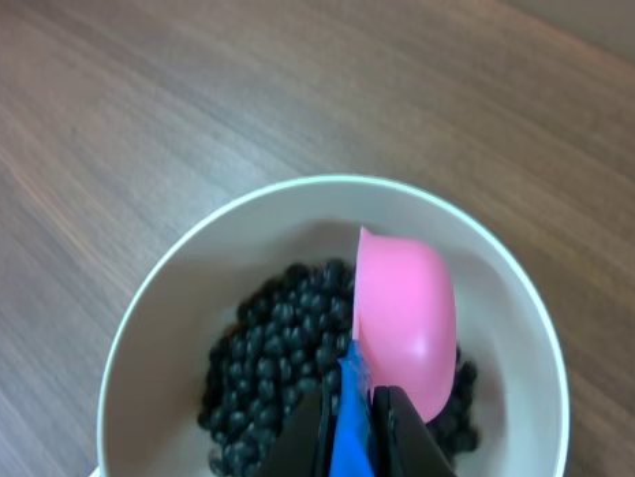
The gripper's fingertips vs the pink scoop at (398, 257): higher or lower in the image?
Lower.

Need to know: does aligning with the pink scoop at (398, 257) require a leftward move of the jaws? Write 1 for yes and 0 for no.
0

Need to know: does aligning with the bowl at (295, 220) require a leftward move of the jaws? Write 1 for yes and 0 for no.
1

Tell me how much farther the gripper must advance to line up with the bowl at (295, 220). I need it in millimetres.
123mm.

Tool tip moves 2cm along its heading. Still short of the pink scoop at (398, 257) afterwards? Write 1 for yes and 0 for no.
1

